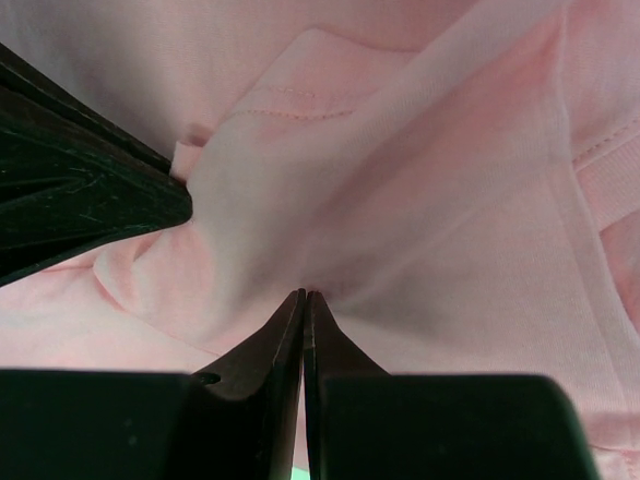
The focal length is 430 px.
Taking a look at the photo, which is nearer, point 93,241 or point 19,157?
point 19,157

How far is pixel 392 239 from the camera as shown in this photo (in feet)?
0.414

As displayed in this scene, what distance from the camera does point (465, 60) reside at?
0.098 m

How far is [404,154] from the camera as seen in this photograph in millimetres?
112

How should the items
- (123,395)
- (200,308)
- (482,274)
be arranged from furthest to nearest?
(200,308) > (482,274) > (123,395)

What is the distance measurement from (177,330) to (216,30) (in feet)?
0.367

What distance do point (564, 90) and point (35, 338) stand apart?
25.7 cm

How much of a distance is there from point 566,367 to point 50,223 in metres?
0.159

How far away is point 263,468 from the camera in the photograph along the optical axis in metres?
0.060

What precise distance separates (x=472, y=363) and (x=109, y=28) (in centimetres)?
15.7

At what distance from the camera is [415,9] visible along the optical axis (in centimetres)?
10.2

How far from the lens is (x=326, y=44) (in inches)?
4.37

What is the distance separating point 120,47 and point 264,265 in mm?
80

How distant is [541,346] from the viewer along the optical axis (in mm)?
131

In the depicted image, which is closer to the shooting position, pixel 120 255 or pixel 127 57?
pixel 127 57

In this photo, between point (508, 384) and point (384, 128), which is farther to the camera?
point (384, 128)

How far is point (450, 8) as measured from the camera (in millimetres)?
99

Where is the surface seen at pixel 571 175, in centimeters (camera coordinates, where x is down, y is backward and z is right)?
(-1.6, -10.7, 6.3)

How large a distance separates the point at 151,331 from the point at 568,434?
0.588 ft

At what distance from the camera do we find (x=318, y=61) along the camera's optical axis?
0.370 feet

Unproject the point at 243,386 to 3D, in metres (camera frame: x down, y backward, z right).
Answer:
(0.025, -0.071, -0.013)

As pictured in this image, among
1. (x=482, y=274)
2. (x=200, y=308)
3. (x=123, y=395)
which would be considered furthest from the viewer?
(x=200, y=308)

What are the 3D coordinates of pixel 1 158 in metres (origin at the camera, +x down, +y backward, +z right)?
(-0.019, -0.099, -0.074)
